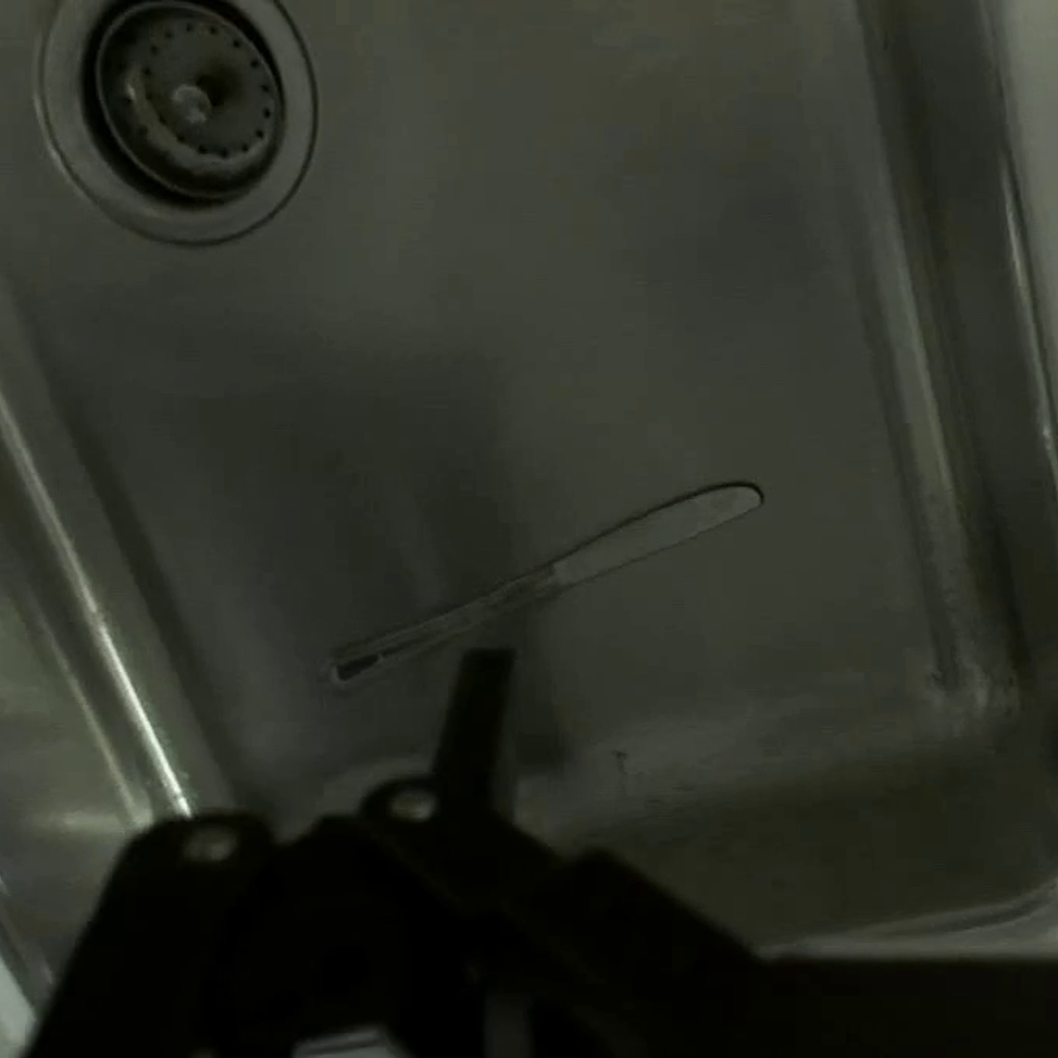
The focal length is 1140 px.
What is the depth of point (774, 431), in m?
0.490
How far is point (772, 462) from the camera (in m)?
0.494
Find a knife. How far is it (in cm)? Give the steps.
Pixel: (599, 560)
Endpoints: (330, 672), (757, 486)
Span in pixels = √((757 − 330)² + (672 − 486)²) = 466 px
Real span ≈ 22.5 cm
Distance from the camera = focal length × real span / span in pixels = 1140 × 22.5 / 466 = 55.0 cm
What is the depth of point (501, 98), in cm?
46.2
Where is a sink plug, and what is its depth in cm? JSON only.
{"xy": [189, 103], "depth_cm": 48.2}
